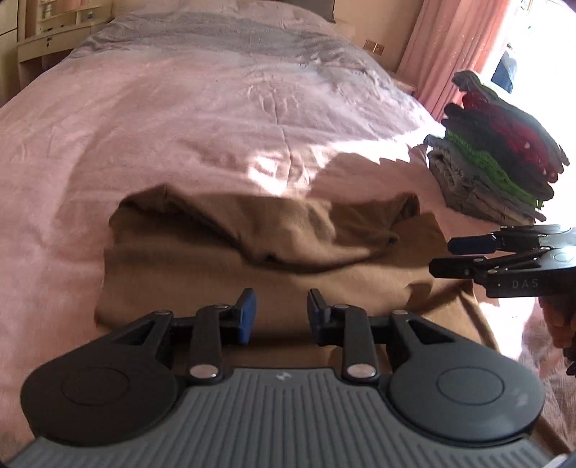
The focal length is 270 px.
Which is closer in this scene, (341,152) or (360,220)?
(360,220)

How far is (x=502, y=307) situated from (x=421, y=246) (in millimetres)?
137

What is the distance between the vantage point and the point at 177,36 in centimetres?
61.6

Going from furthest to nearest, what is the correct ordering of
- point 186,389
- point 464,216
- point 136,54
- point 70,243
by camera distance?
1. point 136,54
2. point 464,216
3. point 70,243
4. point 186,389

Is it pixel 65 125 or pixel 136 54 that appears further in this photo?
pixel 136 54

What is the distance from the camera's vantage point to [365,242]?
8.51 inches

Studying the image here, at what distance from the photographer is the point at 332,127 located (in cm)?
38.0

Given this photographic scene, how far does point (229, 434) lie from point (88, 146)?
342mm

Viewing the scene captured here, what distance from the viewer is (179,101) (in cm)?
33.9

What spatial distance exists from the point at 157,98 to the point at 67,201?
0.716 feet

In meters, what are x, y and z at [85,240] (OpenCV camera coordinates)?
(-0.164, 0.009, 0.178)

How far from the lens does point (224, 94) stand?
1.237ft

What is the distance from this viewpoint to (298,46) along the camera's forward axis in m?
0.711

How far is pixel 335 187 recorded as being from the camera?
289 millimetres

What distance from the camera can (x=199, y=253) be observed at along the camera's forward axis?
175mm

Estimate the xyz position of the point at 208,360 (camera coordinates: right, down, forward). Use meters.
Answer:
(-0.020, 0.035, 0.064)

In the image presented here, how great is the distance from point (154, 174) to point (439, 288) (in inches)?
11.12

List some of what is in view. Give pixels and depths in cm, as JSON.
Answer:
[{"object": "pink bed cover", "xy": [179, 119], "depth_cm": 30.9}, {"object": "brown garment", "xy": [266, 252], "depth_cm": 18.3}]
